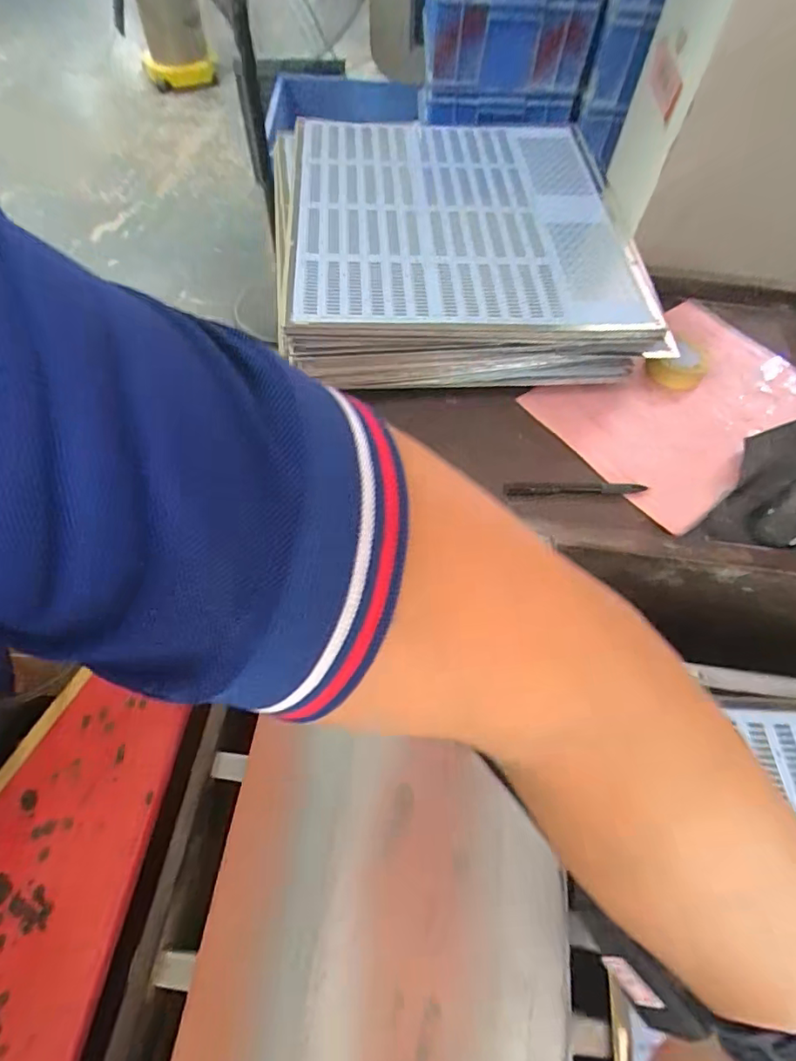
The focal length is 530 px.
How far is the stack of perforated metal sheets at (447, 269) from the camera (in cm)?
61.9
